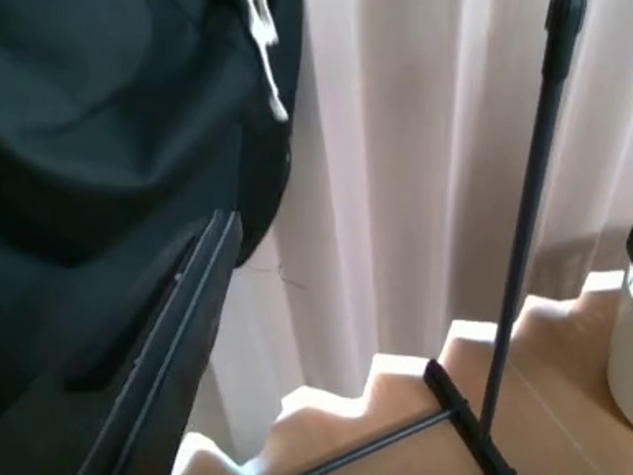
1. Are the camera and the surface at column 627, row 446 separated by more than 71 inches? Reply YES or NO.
NO
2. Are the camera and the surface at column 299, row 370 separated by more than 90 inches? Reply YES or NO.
NO
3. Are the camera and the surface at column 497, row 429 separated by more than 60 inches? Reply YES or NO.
NO
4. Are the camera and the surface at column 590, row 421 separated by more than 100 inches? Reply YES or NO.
NO
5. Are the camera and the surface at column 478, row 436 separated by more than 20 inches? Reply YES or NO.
YES
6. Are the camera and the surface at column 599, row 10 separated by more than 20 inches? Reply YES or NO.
YES
